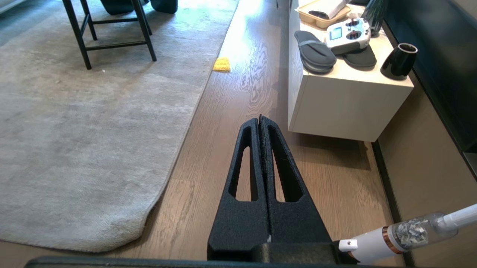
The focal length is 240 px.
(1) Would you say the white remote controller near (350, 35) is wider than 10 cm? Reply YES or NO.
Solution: YES
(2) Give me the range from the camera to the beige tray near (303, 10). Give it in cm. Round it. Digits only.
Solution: 109
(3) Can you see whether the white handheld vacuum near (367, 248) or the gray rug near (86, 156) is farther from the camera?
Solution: gray rug
